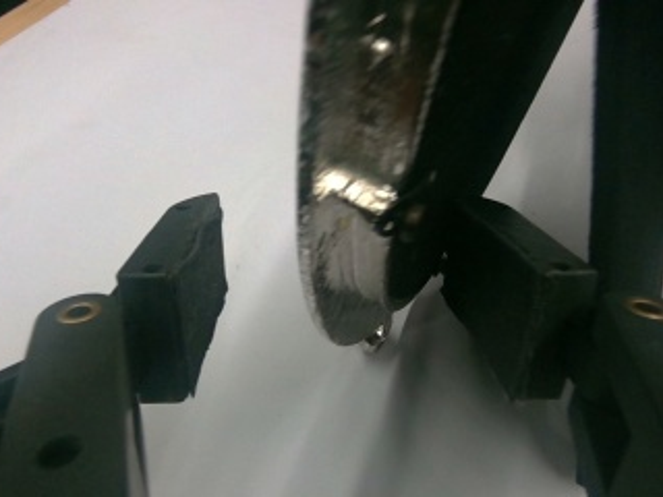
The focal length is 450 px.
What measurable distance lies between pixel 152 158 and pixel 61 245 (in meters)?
0.063

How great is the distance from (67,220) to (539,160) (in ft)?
0.704

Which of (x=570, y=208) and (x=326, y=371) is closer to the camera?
(x=326, y=371)

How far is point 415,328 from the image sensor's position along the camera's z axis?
153 millimetres

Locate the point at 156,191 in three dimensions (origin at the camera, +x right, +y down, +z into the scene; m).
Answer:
(-0.083, -0.027, 0.208)

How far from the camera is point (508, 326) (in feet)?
0.281

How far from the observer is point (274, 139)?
229mm

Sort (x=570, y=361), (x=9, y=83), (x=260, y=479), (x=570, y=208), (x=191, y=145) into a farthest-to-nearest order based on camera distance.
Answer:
(x=9, y=83)
(x=191, y=145)
(x=570, y=208)
(x=260, y=479)
(x=570, y=361)

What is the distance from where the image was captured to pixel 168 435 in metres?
0.133

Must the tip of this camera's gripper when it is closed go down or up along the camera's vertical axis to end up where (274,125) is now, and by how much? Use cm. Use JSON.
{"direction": "up", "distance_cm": 6.1}

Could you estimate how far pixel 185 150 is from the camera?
22.8 centimetres

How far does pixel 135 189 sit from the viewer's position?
0.210 m

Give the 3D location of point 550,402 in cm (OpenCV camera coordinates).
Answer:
(6.4, 4.5, 13.4)

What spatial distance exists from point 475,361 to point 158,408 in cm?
10.1

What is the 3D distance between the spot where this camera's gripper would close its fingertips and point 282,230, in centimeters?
8.1

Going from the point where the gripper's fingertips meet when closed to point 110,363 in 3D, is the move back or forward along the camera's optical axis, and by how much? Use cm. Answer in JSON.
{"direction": "back", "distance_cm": 4.6}

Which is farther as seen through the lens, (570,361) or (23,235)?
(23,235)

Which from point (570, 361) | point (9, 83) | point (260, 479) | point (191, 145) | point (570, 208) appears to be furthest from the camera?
point (9, 83)

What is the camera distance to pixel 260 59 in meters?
0.287

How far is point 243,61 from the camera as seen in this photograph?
287 millimetres

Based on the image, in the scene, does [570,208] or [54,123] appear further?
[54,123]

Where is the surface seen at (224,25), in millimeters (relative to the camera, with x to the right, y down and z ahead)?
(-78, -163, 325)

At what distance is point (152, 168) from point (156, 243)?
14.9 centimetres

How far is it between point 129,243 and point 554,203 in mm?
176

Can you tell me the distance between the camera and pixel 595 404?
2.98 inches

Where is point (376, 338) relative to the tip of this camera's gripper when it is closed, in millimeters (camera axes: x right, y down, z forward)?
(15, 34, 40)

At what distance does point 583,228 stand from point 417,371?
9.0cm
